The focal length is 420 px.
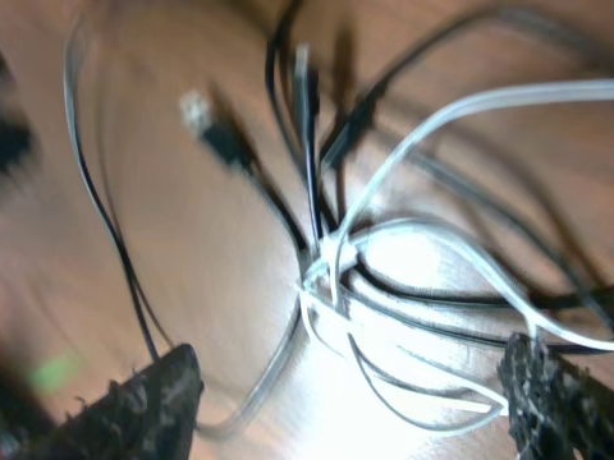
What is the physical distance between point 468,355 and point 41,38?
0.316 m

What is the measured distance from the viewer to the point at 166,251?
0.900ft

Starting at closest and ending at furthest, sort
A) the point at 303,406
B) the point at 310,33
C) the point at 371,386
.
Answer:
the point at 310,33, the point at 371,386, the point at 303,406

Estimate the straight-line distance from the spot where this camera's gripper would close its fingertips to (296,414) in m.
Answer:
0.182

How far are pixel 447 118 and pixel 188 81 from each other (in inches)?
5.44

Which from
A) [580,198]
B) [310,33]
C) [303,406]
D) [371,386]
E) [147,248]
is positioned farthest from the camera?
[147,248]

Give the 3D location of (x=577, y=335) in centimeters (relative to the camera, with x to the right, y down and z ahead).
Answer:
(11.0, 4.3, 16.0)

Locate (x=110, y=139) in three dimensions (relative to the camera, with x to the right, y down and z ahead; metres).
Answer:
(-0.123, -0.057, 0.271)

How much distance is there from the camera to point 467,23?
0.490ft

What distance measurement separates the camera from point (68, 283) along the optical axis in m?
0.348

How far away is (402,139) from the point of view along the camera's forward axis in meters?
0.175

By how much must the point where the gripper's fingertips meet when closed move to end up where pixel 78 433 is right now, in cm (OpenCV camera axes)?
(-4.0, -0.5, -3.3)

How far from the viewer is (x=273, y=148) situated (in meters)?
0.210

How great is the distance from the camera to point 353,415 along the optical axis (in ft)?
0.765

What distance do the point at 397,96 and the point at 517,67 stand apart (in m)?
0.047

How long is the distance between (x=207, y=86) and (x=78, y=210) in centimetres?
15.7

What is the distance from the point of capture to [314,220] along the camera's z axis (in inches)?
8.10

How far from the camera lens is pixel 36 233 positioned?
350 mm

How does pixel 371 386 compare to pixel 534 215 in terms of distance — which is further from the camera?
pixel 371 386

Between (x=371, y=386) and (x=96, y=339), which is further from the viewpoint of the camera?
(x=96, y=339)

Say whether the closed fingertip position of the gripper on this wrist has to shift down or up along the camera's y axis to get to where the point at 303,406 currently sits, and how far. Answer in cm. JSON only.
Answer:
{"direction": "down", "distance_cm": 7.3}

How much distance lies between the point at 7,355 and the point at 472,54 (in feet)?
1.689

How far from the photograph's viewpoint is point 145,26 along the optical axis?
229 mm

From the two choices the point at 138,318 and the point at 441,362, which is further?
the point at 138,318

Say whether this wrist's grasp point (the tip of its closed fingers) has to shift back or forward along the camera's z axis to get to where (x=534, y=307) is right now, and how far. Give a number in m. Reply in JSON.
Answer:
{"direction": "forward", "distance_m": 0.071}

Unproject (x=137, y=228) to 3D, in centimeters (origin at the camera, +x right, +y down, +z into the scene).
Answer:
(-11.1, -0.1, 28.3)

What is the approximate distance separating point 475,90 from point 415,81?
24 millimetres
